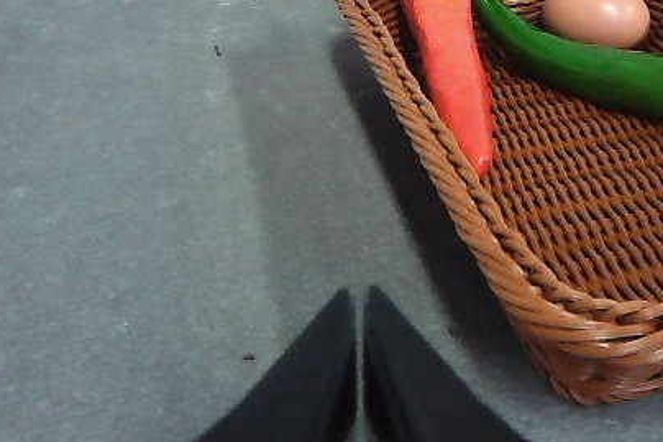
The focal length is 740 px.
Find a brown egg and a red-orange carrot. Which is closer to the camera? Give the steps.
Brown egg: at (594, 10), depth ≈ 41.7 cm
Red-orange carrot: at (450, 48), depth ≈ 36.8 cm
Comparison: 36.8 < 41.7
Answer: red-orange carrot
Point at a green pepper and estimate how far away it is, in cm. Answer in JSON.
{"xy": [611, 74], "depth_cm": 37.2}
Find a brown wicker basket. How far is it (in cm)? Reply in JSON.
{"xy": [644, 278], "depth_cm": 28.8}
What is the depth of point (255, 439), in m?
0.078
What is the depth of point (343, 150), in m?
0.385
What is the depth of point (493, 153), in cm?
33.7
